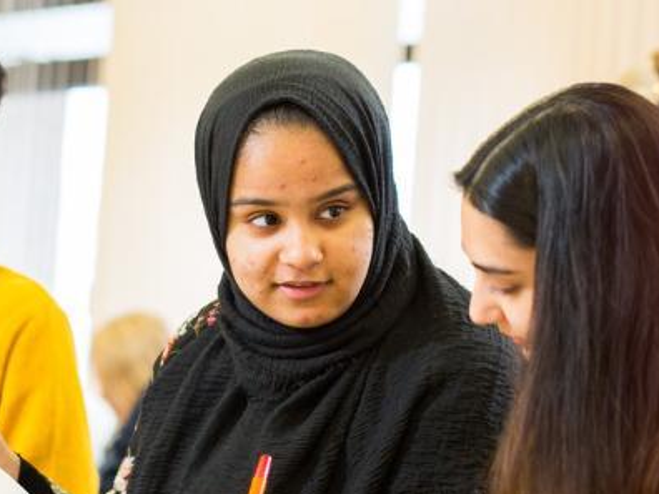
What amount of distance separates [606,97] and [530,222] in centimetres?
12

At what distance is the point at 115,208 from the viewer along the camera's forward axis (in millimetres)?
6088

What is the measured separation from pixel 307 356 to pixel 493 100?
347 centimetres

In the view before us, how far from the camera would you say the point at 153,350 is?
5.25 metres

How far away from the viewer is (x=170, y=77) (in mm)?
5972

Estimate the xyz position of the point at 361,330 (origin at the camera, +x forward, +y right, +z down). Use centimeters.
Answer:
(188, 4, 9)

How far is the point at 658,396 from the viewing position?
131cm

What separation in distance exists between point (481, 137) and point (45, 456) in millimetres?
3213

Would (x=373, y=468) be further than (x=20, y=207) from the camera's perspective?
No

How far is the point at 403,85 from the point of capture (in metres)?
5.53

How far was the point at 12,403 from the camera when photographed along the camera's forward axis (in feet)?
7.42

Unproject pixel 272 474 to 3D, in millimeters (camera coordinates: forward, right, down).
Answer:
(1839, -64, 255)

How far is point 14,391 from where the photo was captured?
7.42 feet

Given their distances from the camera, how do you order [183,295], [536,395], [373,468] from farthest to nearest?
[183,295], [373,468], [536,395]

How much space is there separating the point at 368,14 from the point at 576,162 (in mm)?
4228

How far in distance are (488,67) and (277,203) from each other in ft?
11.5

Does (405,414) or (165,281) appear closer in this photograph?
(405,414)

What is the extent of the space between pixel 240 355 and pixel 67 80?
4.78 m

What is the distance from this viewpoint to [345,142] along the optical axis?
1869mm

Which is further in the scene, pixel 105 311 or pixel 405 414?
pixel 105 311

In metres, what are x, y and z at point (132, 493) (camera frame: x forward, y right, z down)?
(2.03, -0.24, 0.31)

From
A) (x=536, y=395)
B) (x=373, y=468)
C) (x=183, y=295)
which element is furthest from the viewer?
(x=183, y=295)

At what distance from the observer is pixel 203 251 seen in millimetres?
5826
